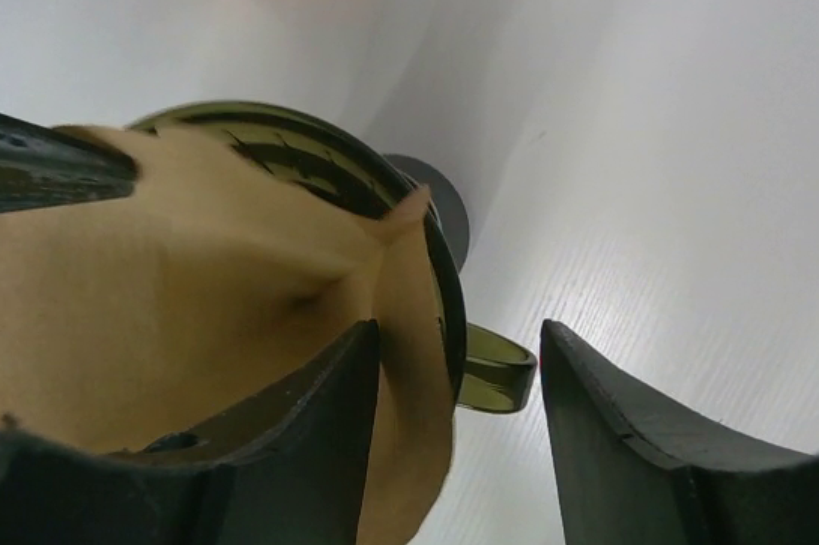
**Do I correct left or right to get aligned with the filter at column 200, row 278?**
For the filter at column 200, row 278, it's left.

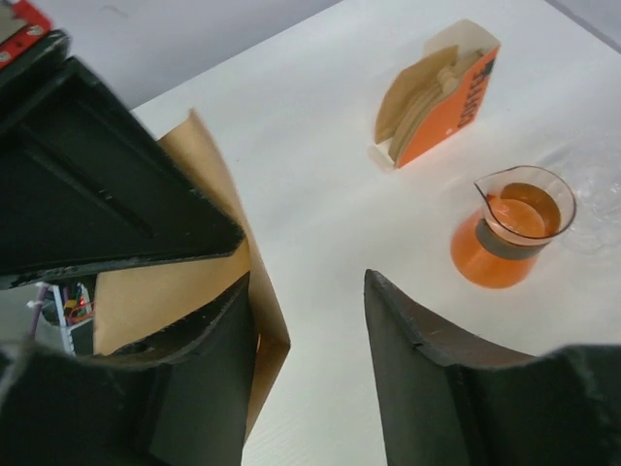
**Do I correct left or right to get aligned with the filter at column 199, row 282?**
For the filter at column 199, row 282, it's left.

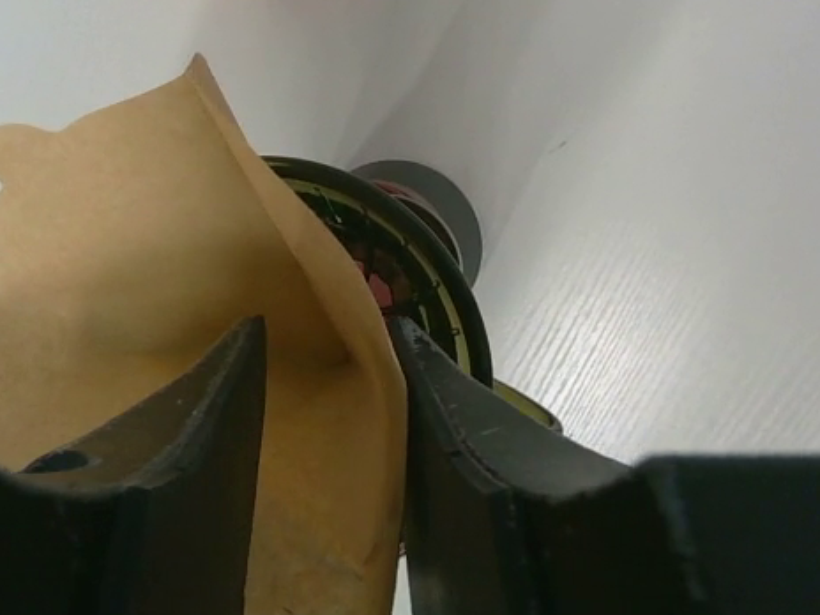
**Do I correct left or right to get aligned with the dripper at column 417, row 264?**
For the dripper at column 417, row 264, it's right.

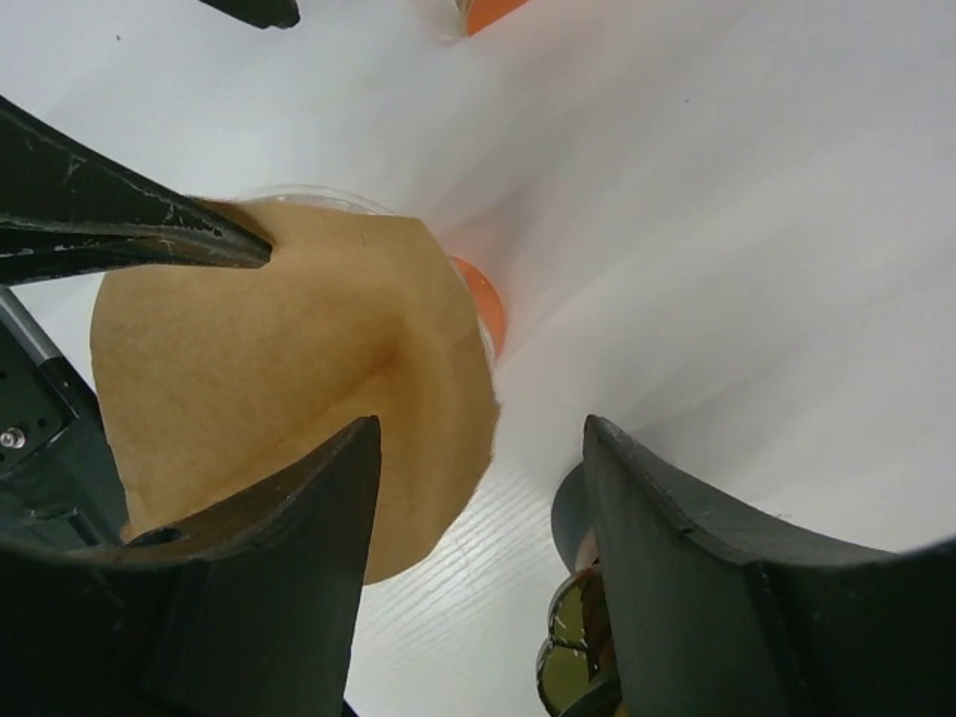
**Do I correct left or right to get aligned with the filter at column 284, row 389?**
For the filter at column 284, row 389, it's left.

